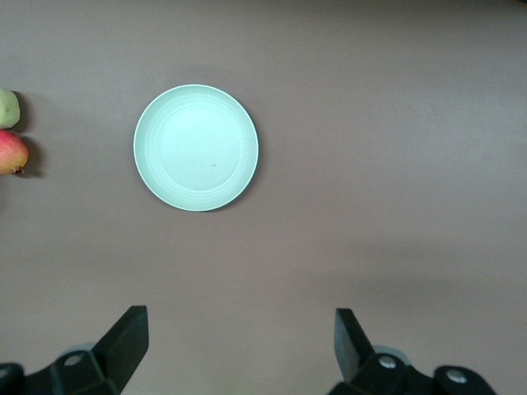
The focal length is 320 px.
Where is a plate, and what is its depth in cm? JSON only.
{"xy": [194, 139], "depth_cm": 59.1}
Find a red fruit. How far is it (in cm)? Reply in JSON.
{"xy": [13, 150], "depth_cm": 55.8}
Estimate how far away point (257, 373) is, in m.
0.651
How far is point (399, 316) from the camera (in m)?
0.625
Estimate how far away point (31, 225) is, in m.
0.628
